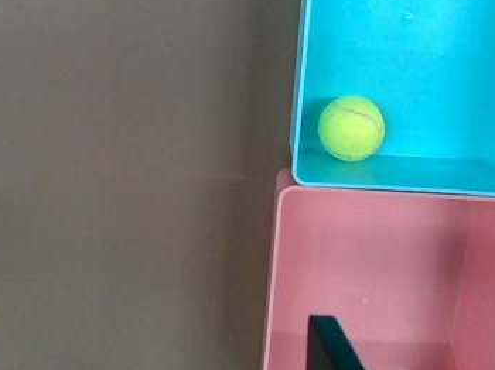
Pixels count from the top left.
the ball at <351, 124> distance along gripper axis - 37.8 centimeters.
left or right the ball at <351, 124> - Right.
